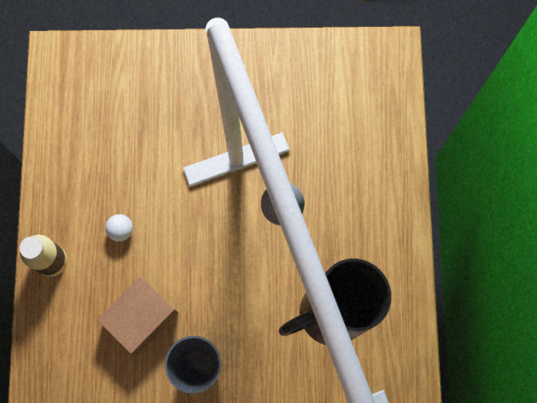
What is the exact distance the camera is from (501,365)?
1.53 meters

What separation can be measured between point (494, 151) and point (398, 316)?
1.524ft

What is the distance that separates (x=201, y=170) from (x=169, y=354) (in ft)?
0.95

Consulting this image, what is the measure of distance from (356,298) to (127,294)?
41.7cm

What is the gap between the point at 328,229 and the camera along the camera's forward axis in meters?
1.27

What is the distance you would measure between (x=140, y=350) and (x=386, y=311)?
520 millimetres

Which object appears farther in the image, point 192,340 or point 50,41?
point 50,41

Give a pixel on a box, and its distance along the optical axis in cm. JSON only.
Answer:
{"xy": [138, 316], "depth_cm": 118.9}

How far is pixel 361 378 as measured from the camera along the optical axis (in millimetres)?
750

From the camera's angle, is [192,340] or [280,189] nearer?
[280,189]

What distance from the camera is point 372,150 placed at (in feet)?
4.25

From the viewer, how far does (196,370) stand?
1218 mm

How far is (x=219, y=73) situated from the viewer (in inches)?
36.31

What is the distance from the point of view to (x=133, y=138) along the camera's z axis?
130.2 cm

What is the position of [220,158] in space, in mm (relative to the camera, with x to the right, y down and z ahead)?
(-72, -65, 1282)

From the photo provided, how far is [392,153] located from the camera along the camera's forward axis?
1295mm

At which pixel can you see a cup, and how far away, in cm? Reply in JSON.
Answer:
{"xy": [193, 364], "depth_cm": 122.0}

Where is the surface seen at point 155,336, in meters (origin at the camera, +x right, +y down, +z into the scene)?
(-0.162, 0.194, 1.229)

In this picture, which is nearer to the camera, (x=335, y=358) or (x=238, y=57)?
(x=335, y=358)
